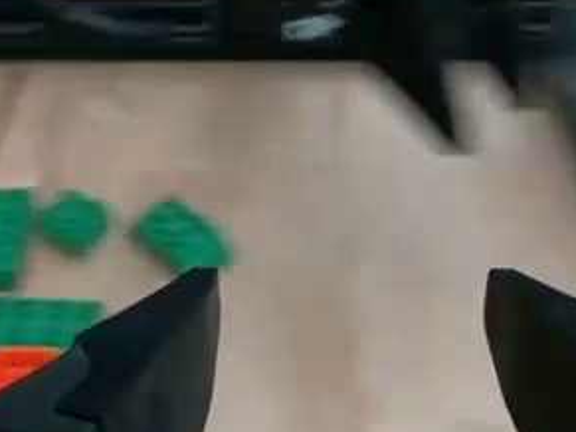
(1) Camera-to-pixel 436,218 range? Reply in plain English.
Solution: I'd say 41.3 centimetres.
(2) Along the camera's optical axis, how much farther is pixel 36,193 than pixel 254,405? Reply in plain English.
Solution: About 9.3 centimetres further away.
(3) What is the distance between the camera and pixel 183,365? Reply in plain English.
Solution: 7.9 centimetres from the camera.
